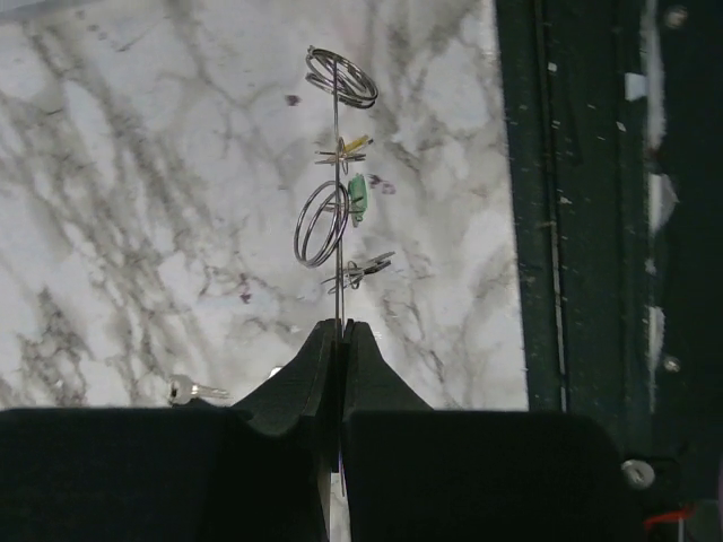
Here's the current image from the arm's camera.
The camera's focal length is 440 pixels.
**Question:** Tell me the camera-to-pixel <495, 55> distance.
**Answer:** approx. 28.7 centimeters

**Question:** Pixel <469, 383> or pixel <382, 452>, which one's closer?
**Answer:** pixel <382, 452>

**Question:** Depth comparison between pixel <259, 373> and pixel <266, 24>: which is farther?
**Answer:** pixel <259, 373>

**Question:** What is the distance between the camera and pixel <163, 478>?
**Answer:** approx. 3.0 centimeters

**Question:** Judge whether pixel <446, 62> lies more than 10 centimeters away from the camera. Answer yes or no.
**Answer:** yes

